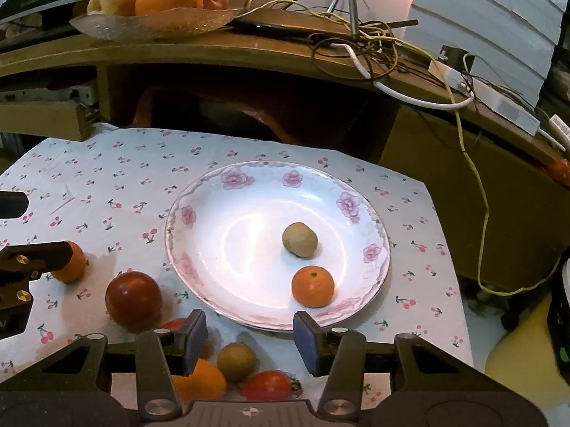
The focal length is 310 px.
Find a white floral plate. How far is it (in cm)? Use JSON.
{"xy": [225, 227], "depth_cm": 27.1}
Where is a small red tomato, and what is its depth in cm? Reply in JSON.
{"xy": [271, 385], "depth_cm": 16.4}
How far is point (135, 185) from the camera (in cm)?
31.6
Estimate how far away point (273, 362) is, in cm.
19.7
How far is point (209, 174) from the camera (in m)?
0.280
